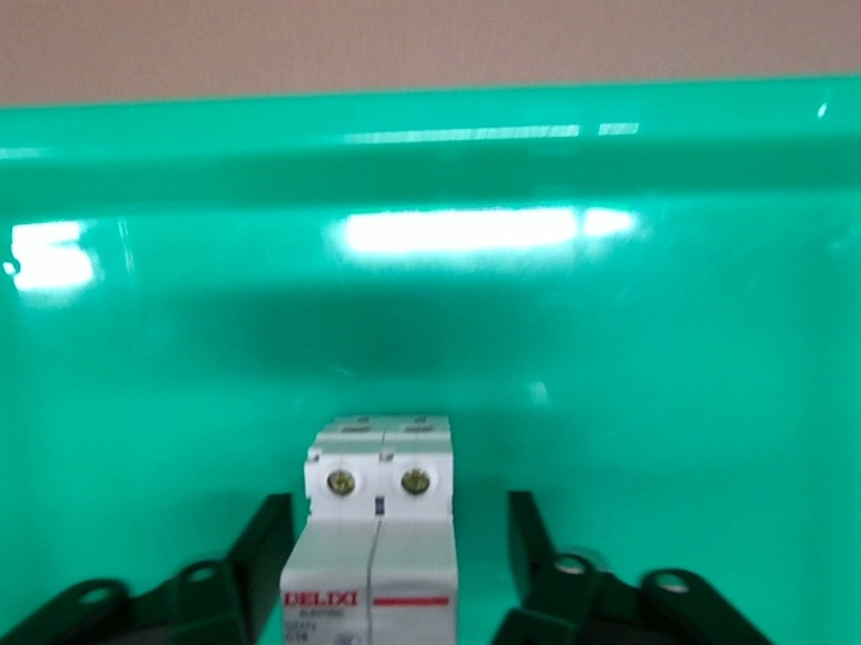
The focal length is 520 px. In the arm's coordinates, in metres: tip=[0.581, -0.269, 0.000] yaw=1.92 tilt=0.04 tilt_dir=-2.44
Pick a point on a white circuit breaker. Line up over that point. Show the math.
White circuit breaker: at (377, 531)
Going straight down, the gripper lands at: (399, 513)
Gap right in the image ≈ -0.002 m
Gap up in the image ≈ 0.014 m (measured in the arm's xy plane; from this camera angle, the point appears below the landing spot)
Image right, in the arm's axes = (cos(yaw), sin(yaw)) = (cos(1.92), sin(1.92)) = (-0.342, 0.940)
Image up, in the arm's axes = (-sin(yaw), cos(yaw)) = (-0.940, -0.342)
Move = gap right × image right + gap up × image up = -0.002 × (-0.342, 0.940) + 0.014 × (-0.940, -0.342) = (-0.012, -0.007) m
Goal = tip + move = (0.581, -0.269) + (-0.012, -0.007) = (0.569, -0.276) m
Distance to move = √((-0.012)² + (-0.007)²) = 0.014 m
Lined up before moving (within 0.02 m)? 0.014 < 0.02, so yes
